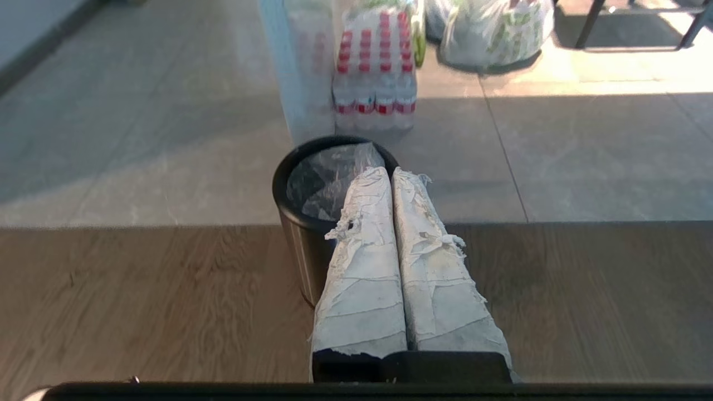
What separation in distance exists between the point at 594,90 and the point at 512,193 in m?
0.636

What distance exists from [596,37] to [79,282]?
202.1 cm

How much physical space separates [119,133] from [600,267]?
1.487m

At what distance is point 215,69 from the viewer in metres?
1.465

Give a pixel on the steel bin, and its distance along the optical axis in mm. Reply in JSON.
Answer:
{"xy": [303, 245], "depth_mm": 574}

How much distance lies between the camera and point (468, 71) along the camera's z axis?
1.381 meters

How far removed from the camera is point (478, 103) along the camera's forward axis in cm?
124.4

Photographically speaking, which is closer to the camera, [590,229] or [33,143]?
[590,229]

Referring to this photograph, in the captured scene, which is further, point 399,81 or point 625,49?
point 625,49

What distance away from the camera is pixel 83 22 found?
180.5 cm

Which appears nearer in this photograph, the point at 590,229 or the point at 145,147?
the point at 590,229

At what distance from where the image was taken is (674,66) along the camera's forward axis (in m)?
1.354

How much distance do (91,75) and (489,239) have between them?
5.476 ft

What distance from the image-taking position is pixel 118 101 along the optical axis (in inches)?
53.05

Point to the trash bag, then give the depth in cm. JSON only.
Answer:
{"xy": [325, 181], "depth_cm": 59.4}

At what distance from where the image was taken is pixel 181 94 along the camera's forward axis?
1.356 metres

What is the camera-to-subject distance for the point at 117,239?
36.78 inches

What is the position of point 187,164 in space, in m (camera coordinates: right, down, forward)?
(-0.527, -0.118, 1.107)

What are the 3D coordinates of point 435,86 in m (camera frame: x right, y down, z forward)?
(0.287, -0.425, 1.320)
